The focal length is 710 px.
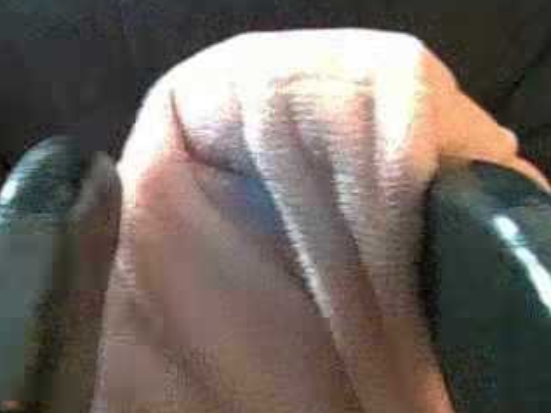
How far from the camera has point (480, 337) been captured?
0.080 meters

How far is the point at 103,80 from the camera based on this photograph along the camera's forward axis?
45.2 cm

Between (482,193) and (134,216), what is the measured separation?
0.051 m

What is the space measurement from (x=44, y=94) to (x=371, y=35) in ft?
1.298

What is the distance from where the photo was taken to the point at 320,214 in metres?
0.093

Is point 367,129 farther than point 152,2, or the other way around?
point 152,2

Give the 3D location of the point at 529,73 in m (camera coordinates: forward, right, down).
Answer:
(0.431, 0.147, -0.079)

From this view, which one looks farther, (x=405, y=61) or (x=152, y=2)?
(x=152, y=2)

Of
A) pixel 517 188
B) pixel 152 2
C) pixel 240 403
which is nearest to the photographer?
pixel 517 188

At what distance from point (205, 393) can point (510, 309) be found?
0.154 feet

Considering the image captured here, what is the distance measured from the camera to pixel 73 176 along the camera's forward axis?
0.082 meters

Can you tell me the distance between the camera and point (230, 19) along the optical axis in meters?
0.422

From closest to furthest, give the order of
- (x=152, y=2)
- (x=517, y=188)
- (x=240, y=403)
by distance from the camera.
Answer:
1. (x=517, y=188)
2. (x=240, y=403)
3. (x=152, y=2)

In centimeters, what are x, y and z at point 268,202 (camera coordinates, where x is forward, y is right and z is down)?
(10.3, -0.1, -0.1)

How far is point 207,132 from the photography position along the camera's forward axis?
10.3 centimetres

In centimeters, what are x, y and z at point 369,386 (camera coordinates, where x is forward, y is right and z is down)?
(9.7, 1.2, 2.4)

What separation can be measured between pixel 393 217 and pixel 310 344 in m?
0.026

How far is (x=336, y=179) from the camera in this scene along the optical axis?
0.301 feet

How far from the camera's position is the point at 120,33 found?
1.425 feet

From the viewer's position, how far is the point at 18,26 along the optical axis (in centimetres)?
43.7

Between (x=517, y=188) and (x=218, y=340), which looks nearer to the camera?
(x=517, y=188)
